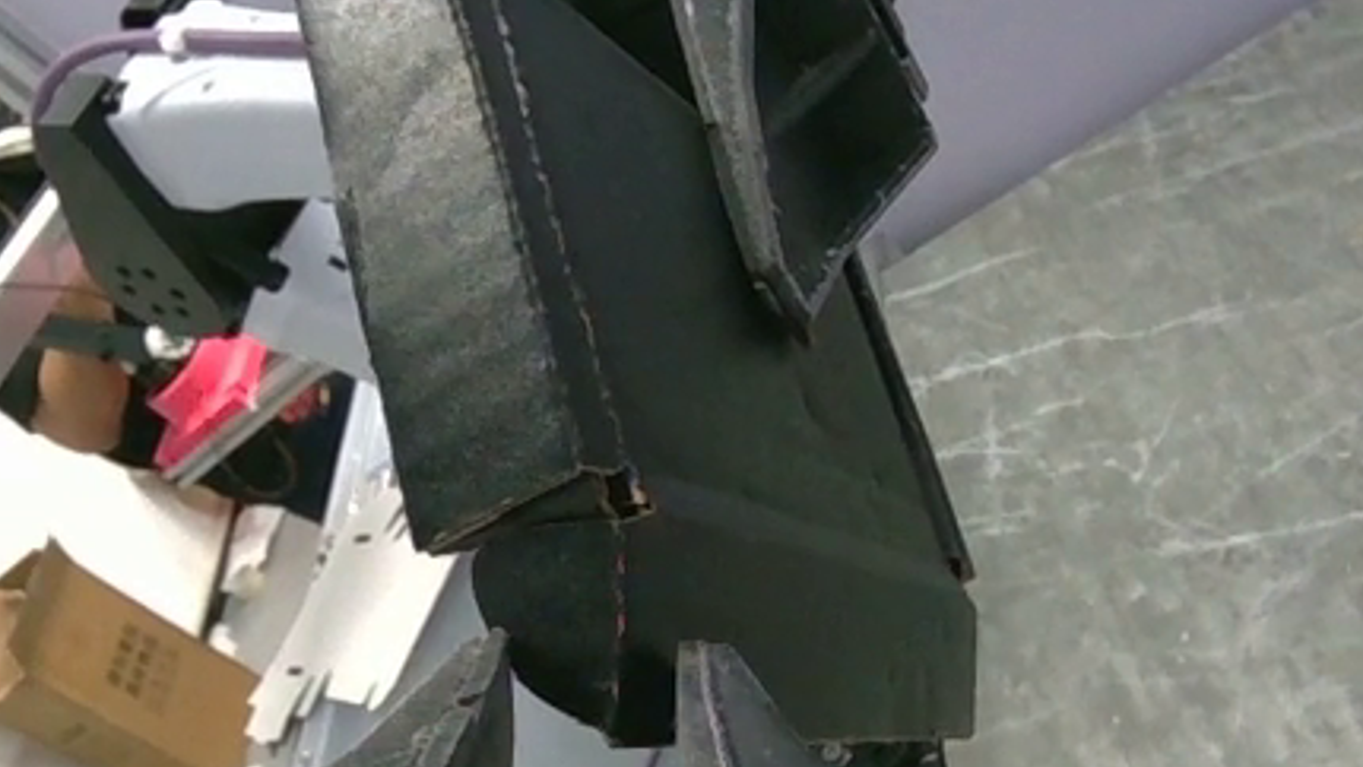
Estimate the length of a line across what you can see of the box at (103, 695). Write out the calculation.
True size ~ 32.8 cm
Edges: (74, 755), (147, 610)
Size in the image = sqrt((147 - 74)**2 + (755 - 610)**2) = 162 px
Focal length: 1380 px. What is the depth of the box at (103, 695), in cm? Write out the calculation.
Depth = focal length * true size / size in the image = 1380 * 32.8 / 162 = 279.4 cm
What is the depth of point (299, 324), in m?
0.57
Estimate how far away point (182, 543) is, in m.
3.42
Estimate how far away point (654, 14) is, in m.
0.26
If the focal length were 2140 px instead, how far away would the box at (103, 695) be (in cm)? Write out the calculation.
Depth = focal length * true size / size in the image = 2140 * 32.8 / 162 = 433.3 cm
